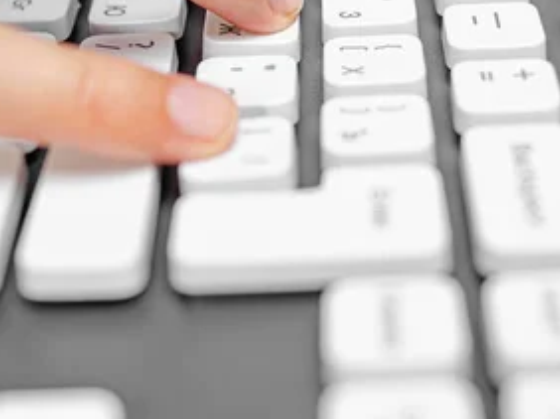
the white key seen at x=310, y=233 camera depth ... 9.6 inches.
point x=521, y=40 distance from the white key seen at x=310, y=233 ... 2.0 inches.
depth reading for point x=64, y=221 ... 9.8 inches.
